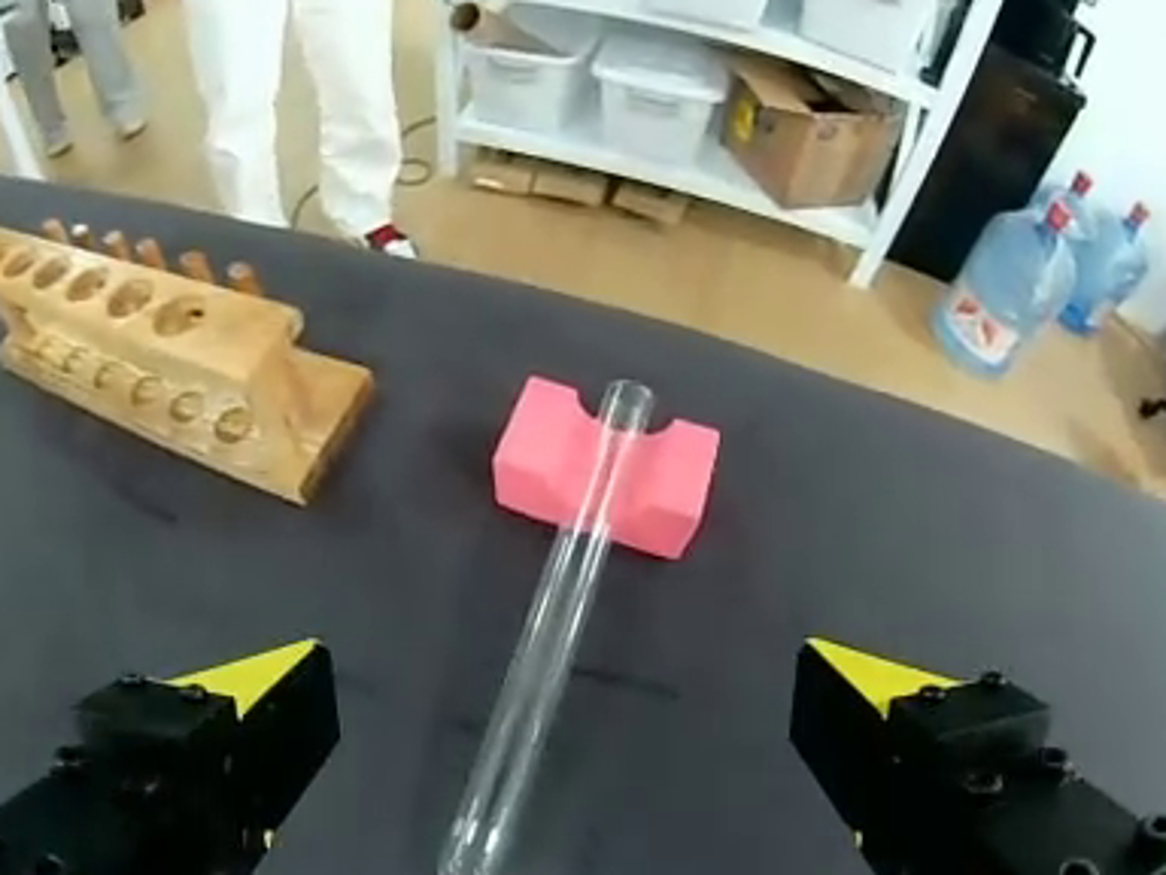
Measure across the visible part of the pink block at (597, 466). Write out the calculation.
Physical size ≈ 8.0 cm
Edges: (498, 438), (705, 498)
Apparent size = √((705 − 498)² + (498 − 438)²) = 216 px
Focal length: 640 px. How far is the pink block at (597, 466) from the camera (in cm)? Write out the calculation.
Depth = focal length × physical size / apparent size = 640 × 8.0 / 216 = 23.7 cm
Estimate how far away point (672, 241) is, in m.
1.547
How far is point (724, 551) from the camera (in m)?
0.263
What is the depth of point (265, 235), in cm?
34.3
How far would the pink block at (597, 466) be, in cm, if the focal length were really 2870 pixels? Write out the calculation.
Depth = focal length × physical size / apparent size = 2870 × 8.0 / 216 = 106.3 cm
